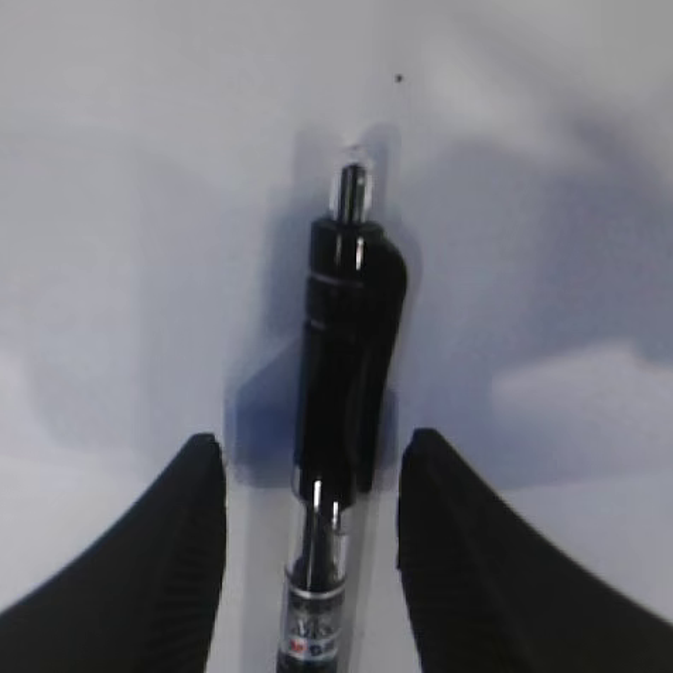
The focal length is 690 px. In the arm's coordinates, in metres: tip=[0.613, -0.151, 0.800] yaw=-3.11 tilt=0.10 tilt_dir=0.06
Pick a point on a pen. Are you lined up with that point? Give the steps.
Pen: pixel (340, 405)
Where the gripper would land: (307, 452)
Gap right in the picture: about 0.005 m
Gap up in the picture: about 0.012 m
Picture right, in the arm's axes = (cos(yaw), sin(yaw)) = (cos(-3.11), sin(-3.11)) = (-1.000, -0.032)
Picture up, in the arm's axes = (-sin(yaw), cos(yaw)) = (0.032, -1.000)
Move = gap right * picture right + gap up * picture up = 0.005 * (-1.000, -0.032) + 0.012 * (0.032, -1.000) = (-0.005, -0.012) m
Target = tip + move = (0.613, -0.151) + (-0.005, -0.012) = (0.608, -0.163) m
Length of the move = sqrt((-0.005)^2 + (-0.012)^2) = 0.013 m
Lined up (within 0.02 m)? 0.013 < 0.02, so yes
